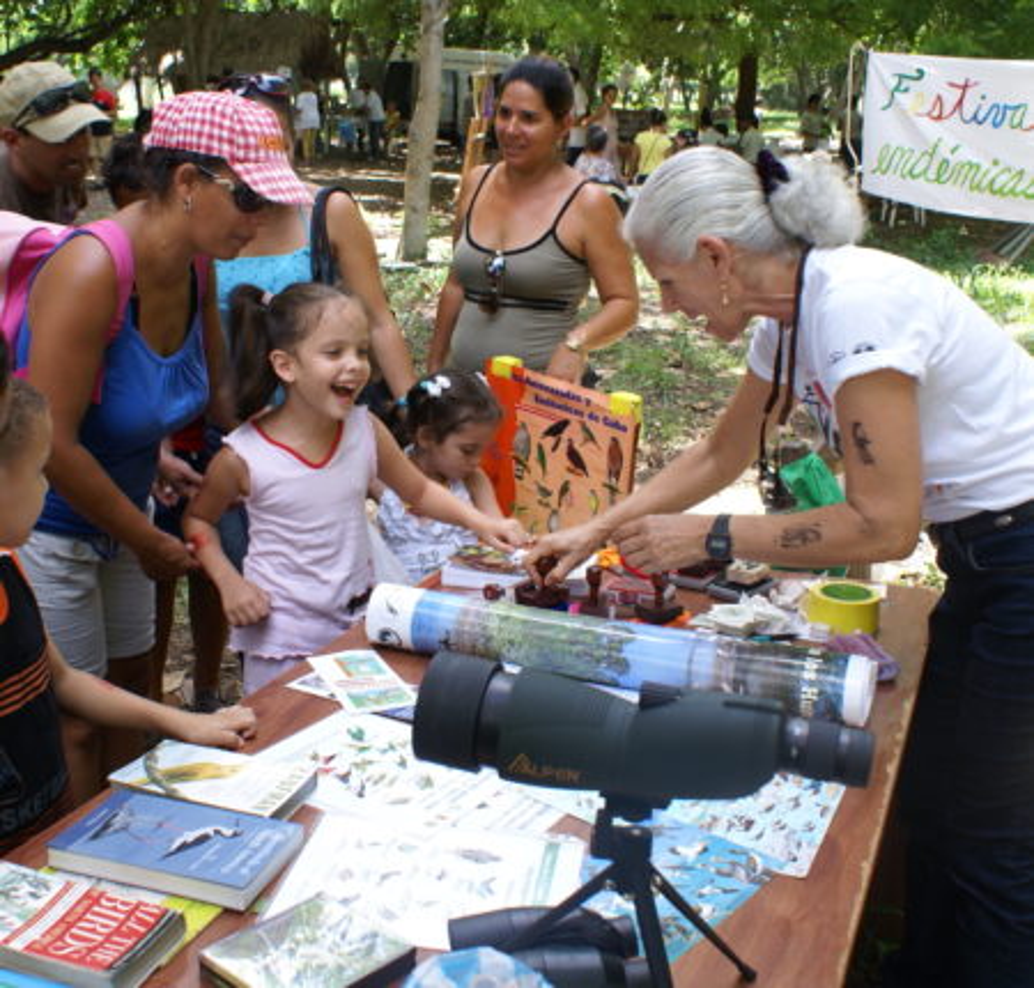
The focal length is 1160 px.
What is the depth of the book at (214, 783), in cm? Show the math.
Opposite edges: (131, 762), (310, 795)
True span ≈ 25.5 cm
Span in pixels = sqrt((310 - 131)^2 + (795 - 762)^2) = 182 px
Distance = focal length * true span / span in pixels = 1160 * 25.5 / 182 = 162.5 cm
